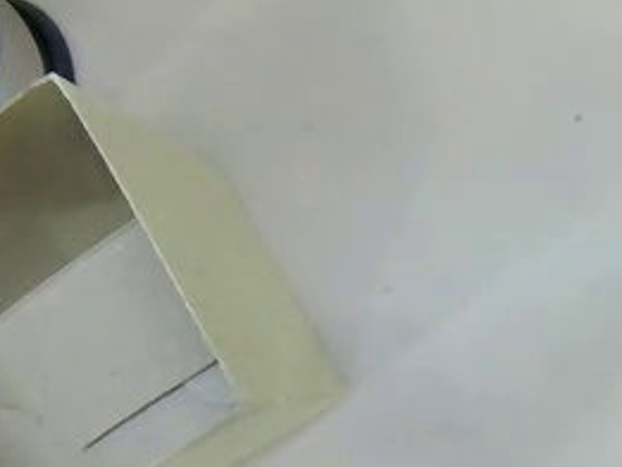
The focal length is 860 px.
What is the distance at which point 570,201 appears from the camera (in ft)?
0.783

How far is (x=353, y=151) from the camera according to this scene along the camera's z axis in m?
0.259

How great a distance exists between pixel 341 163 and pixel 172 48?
0.073m

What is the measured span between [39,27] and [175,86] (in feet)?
0.200

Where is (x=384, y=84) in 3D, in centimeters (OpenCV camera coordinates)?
(2.2, -4.6, 26.1)

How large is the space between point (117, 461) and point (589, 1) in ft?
0.667

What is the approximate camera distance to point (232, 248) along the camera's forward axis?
224 millimetres

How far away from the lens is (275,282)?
0.805 feet

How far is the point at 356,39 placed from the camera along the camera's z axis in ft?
0.874

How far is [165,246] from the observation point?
0.171 m

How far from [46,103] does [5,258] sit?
76mm

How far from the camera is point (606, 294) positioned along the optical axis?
231 mm

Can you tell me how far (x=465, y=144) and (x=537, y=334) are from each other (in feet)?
0.196

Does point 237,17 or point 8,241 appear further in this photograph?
point 237,17

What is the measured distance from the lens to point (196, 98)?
0.277 m

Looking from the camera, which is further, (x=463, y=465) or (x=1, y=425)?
(x=1, y=425)

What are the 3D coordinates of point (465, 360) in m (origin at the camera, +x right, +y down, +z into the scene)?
(0.043, 0.036, 0.238)

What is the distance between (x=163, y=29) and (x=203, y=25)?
0.58 inches

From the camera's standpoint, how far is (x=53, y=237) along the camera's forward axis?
0.827 feet

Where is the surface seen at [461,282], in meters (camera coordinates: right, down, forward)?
(0.042, 0.014, 0.243)
